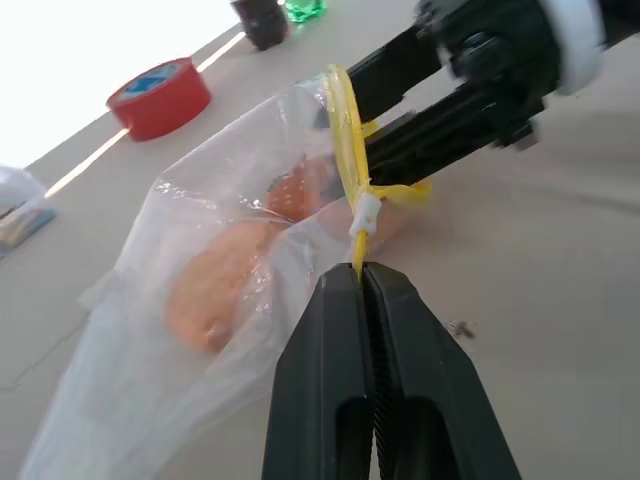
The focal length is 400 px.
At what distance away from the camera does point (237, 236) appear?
203 mm

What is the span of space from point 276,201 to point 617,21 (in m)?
0.150

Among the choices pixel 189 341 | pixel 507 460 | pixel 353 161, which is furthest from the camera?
pixel 189 341

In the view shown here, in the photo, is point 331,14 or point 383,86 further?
point 331,14

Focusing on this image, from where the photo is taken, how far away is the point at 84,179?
1.515ft

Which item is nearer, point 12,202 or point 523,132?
point 523,132

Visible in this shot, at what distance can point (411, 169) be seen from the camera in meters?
0.159

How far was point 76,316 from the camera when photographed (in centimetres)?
26.6

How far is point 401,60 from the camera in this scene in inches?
7.18

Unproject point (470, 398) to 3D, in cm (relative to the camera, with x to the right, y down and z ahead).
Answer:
(2.3, 2.4, 6.0)

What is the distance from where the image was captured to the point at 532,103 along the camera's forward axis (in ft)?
0.459

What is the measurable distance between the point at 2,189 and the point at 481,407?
0.469 metres

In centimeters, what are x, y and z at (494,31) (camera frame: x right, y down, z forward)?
(5.7, -7.0, 12.8)

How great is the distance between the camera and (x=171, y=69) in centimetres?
47.8

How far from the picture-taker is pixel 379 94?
0.191 metres

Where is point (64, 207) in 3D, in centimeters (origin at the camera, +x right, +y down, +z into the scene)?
(-27.8, -4.0, 42.4)

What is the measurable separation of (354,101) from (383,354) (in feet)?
0.308

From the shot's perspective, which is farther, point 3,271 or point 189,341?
point 3,271

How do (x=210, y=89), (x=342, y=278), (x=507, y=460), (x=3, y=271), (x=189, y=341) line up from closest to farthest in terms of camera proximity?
1. (x=507, y=460)
2. (x=342, y=278)
3. (x=189, y=341)
4. (x=3, y=271)
5. (x=210, y=89)

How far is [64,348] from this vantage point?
0.248m

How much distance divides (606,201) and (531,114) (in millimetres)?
68

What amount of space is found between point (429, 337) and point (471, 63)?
0.347 ft
